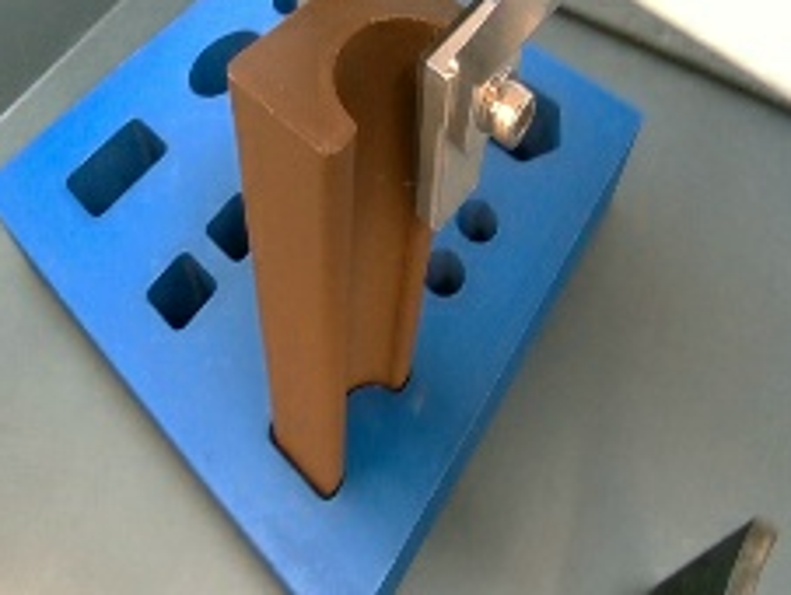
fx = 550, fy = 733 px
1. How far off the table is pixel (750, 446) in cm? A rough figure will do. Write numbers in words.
zero centimetres
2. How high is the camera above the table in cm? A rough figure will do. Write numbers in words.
twenty-four centimetres
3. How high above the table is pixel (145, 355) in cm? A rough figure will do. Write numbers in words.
five centimetres
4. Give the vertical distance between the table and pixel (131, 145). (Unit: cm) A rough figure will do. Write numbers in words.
four centimetres
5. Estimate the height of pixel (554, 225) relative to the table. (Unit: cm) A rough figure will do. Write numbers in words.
five centimetres
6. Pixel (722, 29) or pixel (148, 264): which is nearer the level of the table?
pixel (148, 264)
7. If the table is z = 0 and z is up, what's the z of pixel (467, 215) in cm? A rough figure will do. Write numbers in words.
four centimetres
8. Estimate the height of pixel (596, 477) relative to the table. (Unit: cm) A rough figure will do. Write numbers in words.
zero centimetres
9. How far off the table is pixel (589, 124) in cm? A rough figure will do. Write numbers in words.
five centimetres
